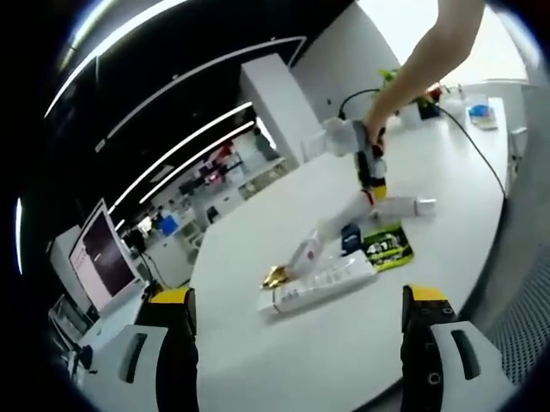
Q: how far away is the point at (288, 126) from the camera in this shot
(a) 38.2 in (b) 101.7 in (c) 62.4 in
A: (b) 101.7 in
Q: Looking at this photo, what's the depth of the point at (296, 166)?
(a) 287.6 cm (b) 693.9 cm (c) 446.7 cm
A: (a) 287.6 cm
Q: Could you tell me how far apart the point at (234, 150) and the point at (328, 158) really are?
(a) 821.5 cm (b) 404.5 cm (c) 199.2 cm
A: (b) 404.5 cm
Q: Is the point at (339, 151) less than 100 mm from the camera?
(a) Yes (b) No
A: (b) No
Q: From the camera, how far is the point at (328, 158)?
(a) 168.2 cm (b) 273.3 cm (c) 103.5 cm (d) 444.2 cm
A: (c) 103.5 cm
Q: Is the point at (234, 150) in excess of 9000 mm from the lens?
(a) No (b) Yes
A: (a) No
